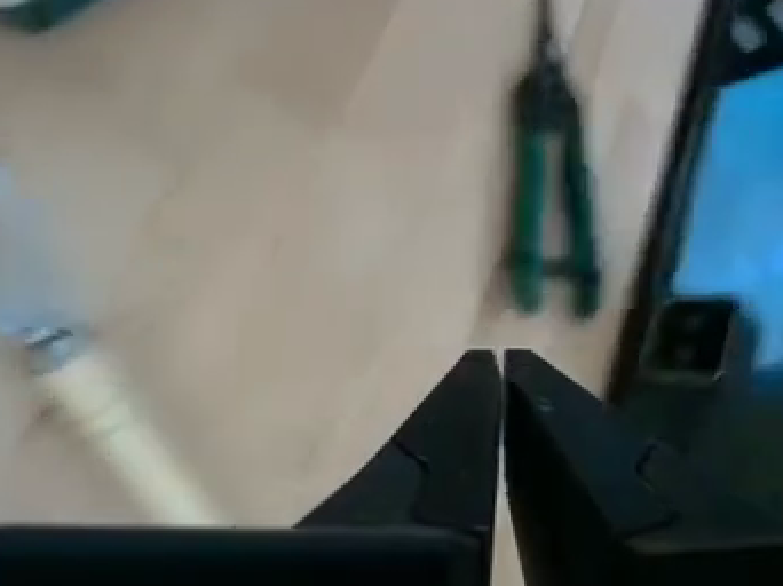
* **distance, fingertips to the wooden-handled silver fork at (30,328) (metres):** 0.17
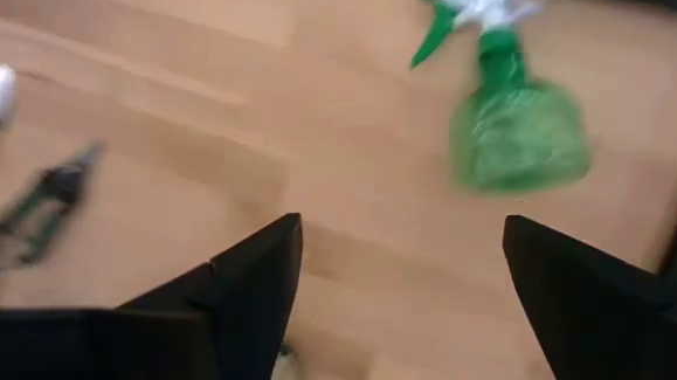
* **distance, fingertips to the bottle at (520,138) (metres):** 0.16
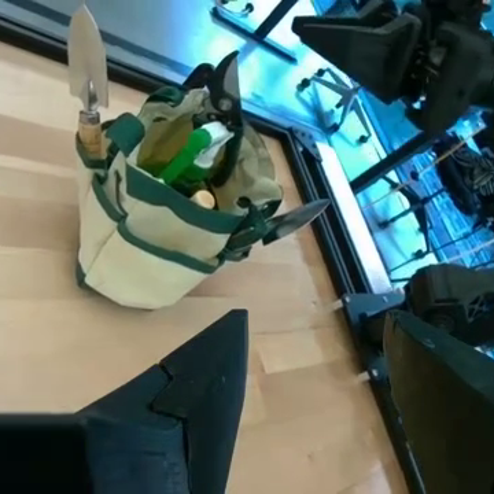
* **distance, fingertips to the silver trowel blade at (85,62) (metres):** 0.29
